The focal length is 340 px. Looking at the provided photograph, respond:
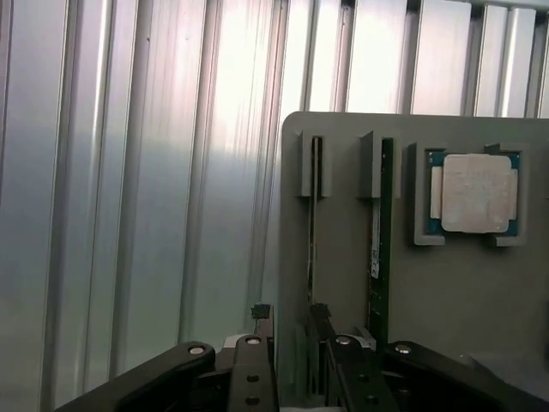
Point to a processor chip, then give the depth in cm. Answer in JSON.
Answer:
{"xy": [475, 193], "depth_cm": 18.4}

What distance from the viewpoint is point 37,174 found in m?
0.199

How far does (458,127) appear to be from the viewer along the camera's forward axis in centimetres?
19.7

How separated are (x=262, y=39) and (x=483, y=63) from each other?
136 millimetres

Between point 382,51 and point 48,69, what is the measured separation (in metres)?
0.200

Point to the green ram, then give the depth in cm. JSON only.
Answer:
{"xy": [382, 257], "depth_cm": 17.7}

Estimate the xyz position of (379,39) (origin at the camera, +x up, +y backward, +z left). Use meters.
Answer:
(0.103, -0.203, -0.064)

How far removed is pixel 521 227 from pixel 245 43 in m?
0.191

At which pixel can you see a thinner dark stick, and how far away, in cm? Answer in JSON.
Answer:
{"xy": [312, 221], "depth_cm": 18.4}

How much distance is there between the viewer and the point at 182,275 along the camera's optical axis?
202 mm

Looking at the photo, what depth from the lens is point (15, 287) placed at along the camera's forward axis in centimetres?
20.0

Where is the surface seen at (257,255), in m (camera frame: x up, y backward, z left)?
(-0.027, -0.204, 0.009)

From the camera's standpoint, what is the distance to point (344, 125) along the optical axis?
195 mm

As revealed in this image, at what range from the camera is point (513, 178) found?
18.6cm

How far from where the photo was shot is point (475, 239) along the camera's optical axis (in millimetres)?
197

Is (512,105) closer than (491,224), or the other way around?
(491,224)

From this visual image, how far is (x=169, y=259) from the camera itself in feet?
0.663

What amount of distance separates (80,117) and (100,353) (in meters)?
0.142
